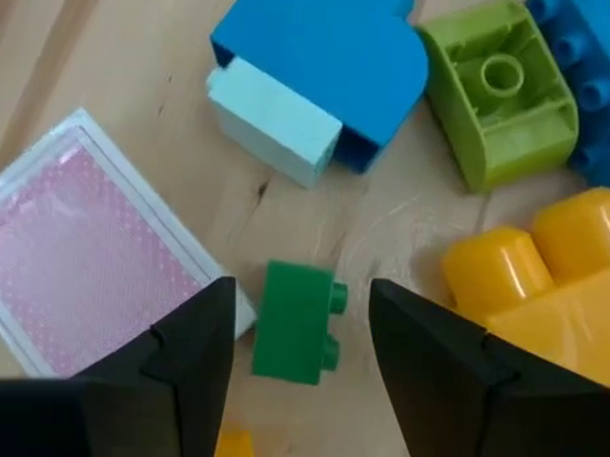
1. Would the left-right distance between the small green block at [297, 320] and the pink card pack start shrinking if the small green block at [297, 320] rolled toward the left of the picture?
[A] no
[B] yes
B
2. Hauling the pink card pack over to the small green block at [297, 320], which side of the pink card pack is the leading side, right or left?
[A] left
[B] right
B
